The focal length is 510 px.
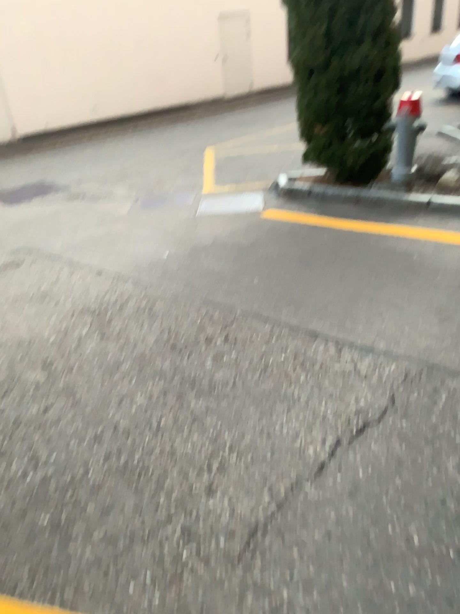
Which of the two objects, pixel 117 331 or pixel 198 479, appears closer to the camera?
pixel 198 479

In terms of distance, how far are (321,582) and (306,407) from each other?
86cm

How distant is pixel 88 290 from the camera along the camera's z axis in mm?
3941

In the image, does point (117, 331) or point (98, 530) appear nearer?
point (98, 530)

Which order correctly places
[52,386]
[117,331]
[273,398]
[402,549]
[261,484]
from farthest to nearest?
[117,331] > [52,386] > [273,398] > [261,484] > [402,549]

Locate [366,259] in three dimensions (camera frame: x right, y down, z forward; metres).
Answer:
(1.05, -0.31, 3.85)

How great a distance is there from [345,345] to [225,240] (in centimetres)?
212

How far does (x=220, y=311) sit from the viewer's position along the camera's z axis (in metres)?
3.33

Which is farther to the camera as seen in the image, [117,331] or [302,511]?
[117,331]

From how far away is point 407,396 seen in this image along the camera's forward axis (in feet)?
7.58

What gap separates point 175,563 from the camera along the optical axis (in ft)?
5.63

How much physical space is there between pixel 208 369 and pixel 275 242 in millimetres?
1977

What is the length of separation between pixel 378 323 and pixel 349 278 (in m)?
0.70

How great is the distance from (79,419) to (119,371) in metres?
0.40

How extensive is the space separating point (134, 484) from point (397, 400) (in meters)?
1.21

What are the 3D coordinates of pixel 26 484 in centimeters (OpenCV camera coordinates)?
(-85, 77, 213)

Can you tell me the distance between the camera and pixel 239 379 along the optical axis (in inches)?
103

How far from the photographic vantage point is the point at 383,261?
376 centimetres

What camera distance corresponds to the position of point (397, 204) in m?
4.84

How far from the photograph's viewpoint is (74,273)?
4.32m

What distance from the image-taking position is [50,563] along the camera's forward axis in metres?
1.77

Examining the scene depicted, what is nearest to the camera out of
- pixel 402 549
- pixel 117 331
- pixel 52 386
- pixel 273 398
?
pixel 402 549

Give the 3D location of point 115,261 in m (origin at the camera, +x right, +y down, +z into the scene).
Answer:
(-1.00, -0.34, 4.46)
